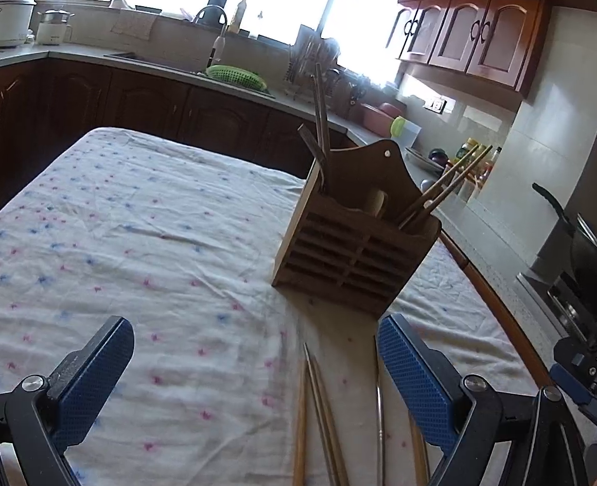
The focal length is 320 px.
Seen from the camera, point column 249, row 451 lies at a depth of 18.2 centimeters.
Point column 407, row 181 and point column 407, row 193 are 1.3 centimeters apart.
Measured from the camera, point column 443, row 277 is 55.7 centimeters away.
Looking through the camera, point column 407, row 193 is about 35.4 centimeters away.
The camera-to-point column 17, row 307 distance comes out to 17.3 centimeters.
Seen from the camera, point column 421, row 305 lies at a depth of 43.9 centimeters.
